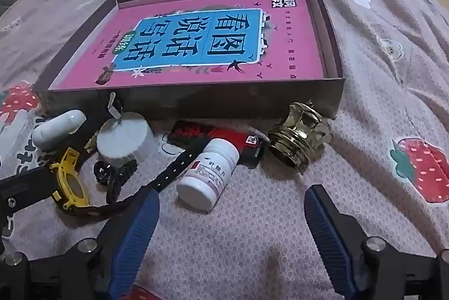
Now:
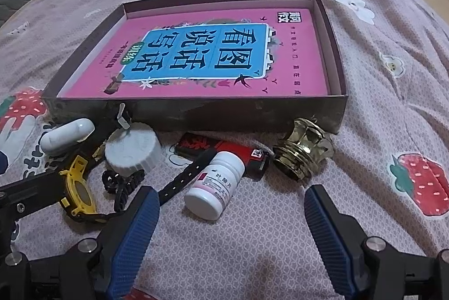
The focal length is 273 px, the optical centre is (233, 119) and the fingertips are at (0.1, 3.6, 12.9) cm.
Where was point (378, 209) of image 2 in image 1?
[378, 196]
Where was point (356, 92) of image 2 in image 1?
[353, 76]
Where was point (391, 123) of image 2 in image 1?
[390, 107]
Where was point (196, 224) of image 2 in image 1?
[189, 215]
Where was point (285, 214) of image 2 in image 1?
[282, 203]
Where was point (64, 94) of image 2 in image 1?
[56, 86]
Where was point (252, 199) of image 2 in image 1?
[248, 188]
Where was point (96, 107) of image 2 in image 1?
[88, 98]
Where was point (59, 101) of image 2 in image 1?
[51, 94]
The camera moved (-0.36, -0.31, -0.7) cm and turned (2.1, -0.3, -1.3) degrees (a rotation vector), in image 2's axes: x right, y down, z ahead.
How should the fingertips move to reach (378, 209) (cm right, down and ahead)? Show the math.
Match in image 1: (378, 196)
Lens distortion: too large to triangulate
Depth ≈ 17.2 cm
Right of the camera ≈ 10.6 cm
Down from the camera ≈ 6.6 cm
From the fingertips = (right, down, depth) − fingertips = (10.6, 6.6, 17.2) − (0.1, 3.6, 12.9) = (10.5, 3.0, 4.3) cm
Would closing now pinch that exact spot? no
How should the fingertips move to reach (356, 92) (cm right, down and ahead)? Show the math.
Match in image 1: (353, 76)
Lens distortion: too large to triangulate
Depth ≈ 23.4 cm
Right of the camera ≈ 11.4 cm
Down from the camera ≈ -2.5 cm
From the fingertips = (right, down, depth) − fingertips = (11.4, -2.5, 23.4) − (0.1, 3.6, 12.9) = (11.3, -6.1, 10.5) cm
Would closing now pinch that exact spot? no
